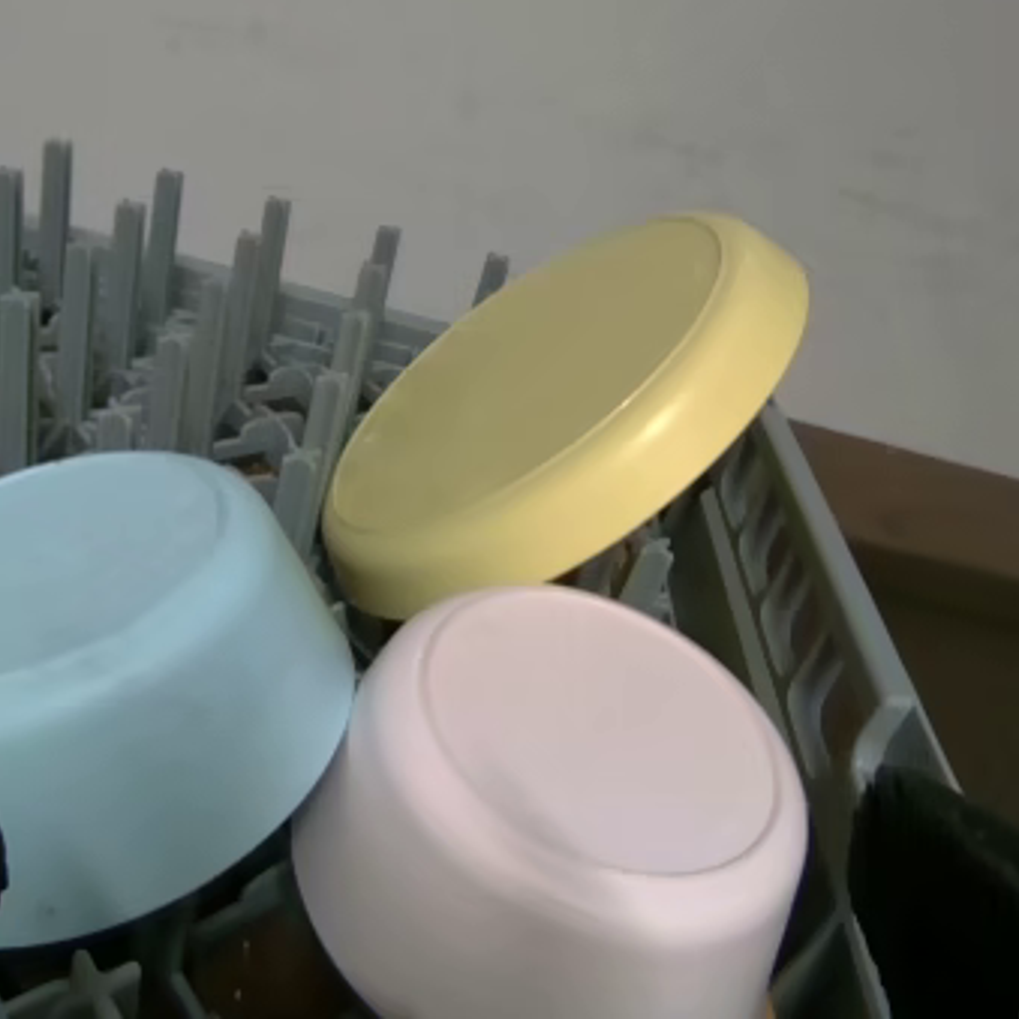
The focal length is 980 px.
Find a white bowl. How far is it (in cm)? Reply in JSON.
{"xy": [557, 795], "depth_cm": 19.2}
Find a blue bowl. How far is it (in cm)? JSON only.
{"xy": [73, 659], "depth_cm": 17.6}
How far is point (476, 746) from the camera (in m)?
0.198
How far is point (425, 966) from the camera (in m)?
0.183
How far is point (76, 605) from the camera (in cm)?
18.8
